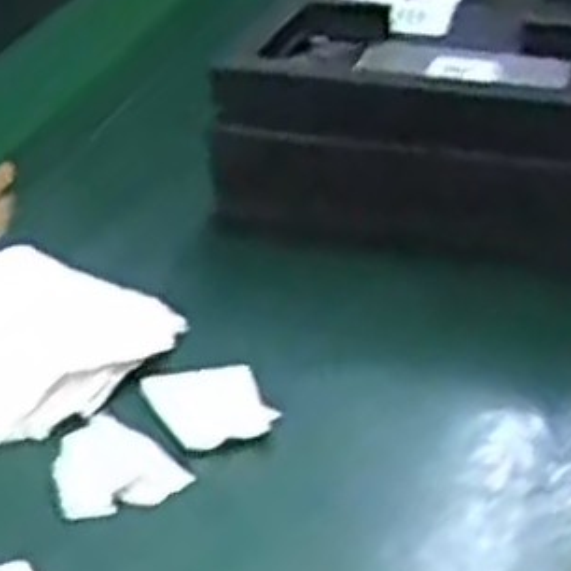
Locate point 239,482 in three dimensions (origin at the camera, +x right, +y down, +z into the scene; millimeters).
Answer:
(-19, 83, 594)

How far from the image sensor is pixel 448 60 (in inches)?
30.79

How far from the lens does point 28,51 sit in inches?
53.07

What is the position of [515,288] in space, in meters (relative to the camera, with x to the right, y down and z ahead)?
(0.121, 0.002, 0.752)

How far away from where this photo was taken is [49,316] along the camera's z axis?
26.53 inches

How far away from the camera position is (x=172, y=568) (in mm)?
545

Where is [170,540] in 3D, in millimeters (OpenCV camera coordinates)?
(-46, 102, 559)

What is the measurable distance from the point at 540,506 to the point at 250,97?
27.6 cm

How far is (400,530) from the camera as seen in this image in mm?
584

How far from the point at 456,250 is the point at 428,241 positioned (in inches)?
0.61

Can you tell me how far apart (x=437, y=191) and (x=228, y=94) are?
0.12 m

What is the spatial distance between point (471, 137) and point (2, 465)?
29.5cm

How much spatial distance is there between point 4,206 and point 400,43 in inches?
9.69

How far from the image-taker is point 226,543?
56.6cm

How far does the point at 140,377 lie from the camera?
66.0cm

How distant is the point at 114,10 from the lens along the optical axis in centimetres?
131.4

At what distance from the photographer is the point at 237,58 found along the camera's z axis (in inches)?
30.18
